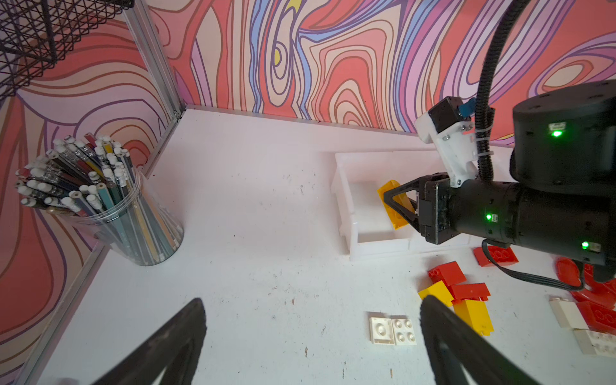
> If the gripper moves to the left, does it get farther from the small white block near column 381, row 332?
Yes.
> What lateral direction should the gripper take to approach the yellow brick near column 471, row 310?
Right.
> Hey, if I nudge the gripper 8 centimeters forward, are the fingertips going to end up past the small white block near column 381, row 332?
No.
